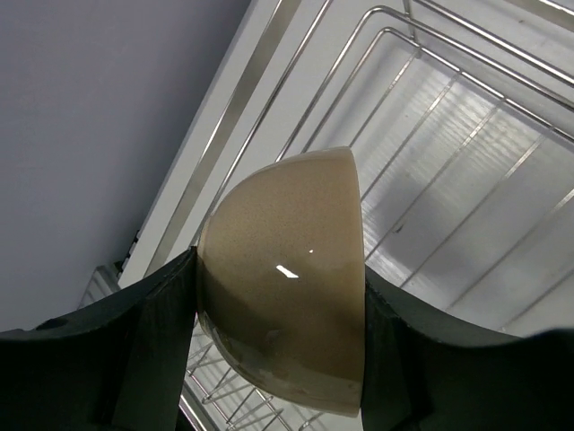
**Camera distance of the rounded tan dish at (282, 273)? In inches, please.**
Around 4.3 inches.

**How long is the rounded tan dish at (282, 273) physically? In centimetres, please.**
Around 8.3 centimetres.

